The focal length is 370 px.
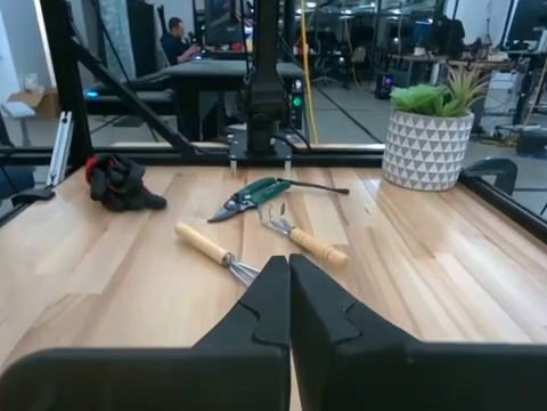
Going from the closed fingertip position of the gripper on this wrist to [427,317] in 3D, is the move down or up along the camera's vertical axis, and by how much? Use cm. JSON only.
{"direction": "down", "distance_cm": 8.5}

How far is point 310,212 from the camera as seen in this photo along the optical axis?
0.55m

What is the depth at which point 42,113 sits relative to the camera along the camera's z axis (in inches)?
184.95

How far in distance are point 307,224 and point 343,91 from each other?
701.3 cm

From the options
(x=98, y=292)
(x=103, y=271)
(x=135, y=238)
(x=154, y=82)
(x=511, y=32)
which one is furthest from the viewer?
(x=511, y=32)

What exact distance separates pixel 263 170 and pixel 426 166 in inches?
11.39

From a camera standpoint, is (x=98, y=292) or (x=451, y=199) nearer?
(x=98, y=292)

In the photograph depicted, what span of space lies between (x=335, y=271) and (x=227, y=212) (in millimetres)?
189

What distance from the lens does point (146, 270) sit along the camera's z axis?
0.41 meters

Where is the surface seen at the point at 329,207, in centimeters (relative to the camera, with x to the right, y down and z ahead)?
(8.5, 0.3, 57.2)

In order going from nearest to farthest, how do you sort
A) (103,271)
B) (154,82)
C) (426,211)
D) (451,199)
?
(103,271), (426,211), (451,199), (154,82)

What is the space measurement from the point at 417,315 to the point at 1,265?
451 millimetres

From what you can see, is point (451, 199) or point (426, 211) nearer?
point (426, 211)

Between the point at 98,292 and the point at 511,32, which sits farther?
the point at 511,32

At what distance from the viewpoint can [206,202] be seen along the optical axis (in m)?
0.58

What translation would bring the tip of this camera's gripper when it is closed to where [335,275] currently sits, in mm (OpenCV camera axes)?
(63, 57, 297)

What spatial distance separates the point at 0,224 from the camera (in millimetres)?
490

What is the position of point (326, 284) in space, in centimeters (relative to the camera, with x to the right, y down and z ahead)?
(1.2, 1.8, 8.4)

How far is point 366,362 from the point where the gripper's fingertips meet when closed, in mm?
59

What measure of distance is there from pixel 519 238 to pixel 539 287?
117 millimetres

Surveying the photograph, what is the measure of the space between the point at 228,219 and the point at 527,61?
5073 mm

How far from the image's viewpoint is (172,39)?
4547 mm

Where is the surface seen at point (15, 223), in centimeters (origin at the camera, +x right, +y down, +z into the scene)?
(-36.4, 2.5, 49.6)

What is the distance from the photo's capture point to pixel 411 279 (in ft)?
1.33

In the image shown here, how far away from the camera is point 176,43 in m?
4.56

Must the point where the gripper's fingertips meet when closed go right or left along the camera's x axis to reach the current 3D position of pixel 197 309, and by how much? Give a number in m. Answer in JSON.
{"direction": "left", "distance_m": 0.077}

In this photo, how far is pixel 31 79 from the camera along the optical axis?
16.059ft
